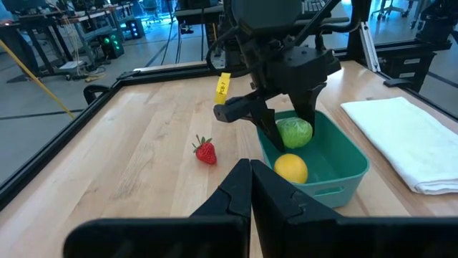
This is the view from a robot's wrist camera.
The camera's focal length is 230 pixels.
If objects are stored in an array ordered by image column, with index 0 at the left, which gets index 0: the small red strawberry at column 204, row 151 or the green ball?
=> The small red strawberry
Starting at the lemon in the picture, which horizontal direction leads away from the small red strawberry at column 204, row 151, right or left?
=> Right
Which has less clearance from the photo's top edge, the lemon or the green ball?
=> The green ball
